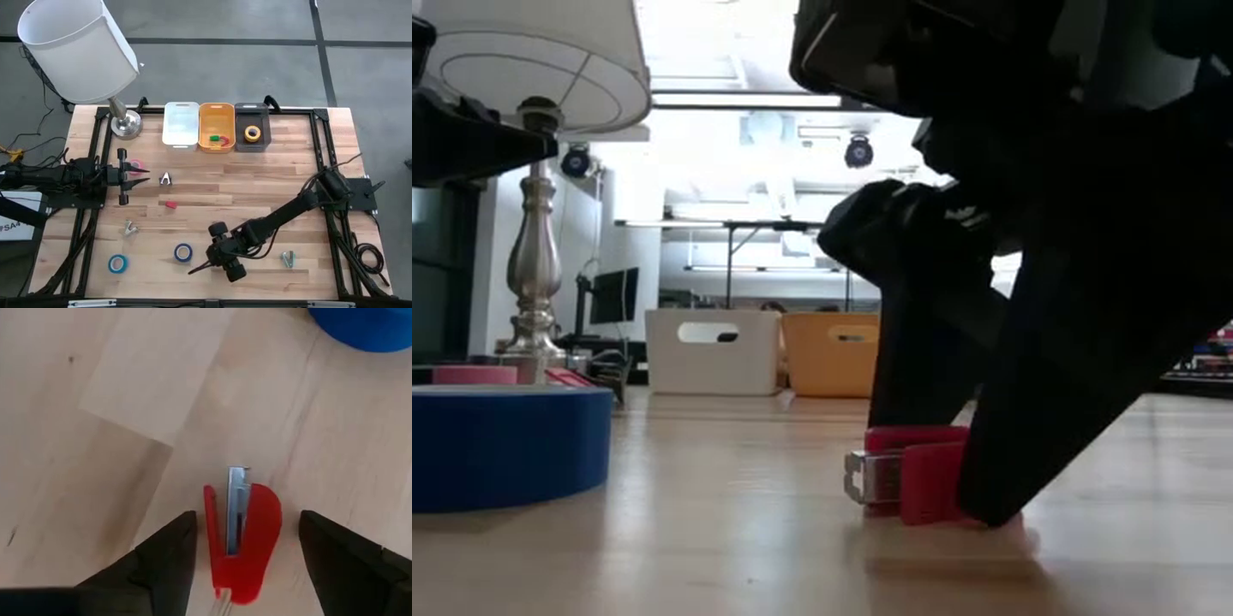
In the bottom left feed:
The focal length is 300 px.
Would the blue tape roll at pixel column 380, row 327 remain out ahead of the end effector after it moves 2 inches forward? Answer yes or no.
no
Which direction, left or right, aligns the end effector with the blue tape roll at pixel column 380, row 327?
right
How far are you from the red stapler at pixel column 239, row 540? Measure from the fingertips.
0.010 metres
